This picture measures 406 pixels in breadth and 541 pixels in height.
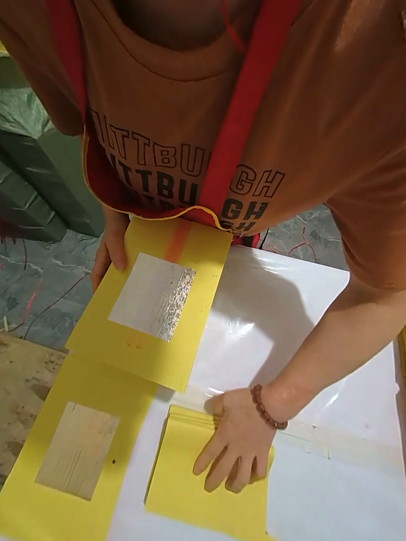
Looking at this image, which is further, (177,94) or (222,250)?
(222,250)

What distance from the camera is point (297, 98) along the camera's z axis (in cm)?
14.2

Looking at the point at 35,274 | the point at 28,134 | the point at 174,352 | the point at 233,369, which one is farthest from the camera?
the point at 35,274

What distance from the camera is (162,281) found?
0.300 meters

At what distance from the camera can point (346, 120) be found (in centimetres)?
14.2

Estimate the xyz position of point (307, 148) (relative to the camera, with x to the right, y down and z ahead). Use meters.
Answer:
(0.084, -0.098, 0.166)

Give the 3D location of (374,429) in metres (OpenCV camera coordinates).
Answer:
(0.299, 0.278, 0.361)

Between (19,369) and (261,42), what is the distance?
149.2 cm

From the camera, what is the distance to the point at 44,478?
0.310 meters

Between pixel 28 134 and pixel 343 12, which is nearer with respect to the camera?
pixel 343 12

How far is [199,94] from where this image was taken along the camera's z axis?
0.491ft

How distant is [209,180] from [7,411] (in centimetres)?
144.0

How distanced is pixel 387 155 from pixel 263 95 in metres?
0.095

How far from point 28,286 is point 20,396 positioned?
2.097ft

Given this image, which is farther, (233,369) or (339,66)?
(233,369)

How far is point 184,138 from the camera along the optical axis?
18.7cm

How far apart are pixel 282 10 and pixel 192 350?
0.289 meters

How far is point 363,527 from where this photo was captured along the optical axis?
32.3 cm

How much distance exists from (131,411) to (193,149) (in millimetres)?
391

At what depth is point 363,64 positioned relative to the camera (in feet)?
0.394

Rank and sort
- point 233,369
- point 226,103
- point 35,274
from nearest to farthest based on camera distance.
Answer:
point 226,103
point 233,369
point 35,274

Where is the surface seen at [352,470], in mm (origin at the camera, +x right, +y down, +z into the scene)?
(260, 347, 358)

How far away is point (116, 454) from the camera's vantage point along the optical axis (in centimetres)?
32.0
